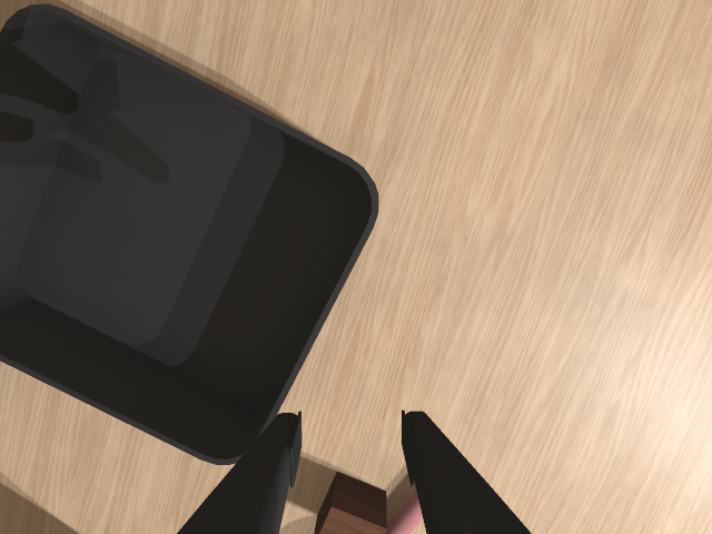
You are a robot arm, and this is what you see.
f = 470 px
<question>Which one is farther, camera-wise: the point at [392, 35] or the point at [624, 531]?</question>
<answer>the point at [624, 531]</answer>
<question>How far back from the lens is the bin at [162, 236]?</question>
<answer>~309 mm</answer>
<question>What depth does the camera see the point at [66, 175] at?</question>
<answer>~305 mm</answer>
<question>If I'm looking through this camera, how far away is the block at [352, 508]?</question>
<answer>~301 mm</answer>
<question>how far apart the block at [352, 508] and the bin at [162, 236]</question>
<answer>~217 mm</answer>
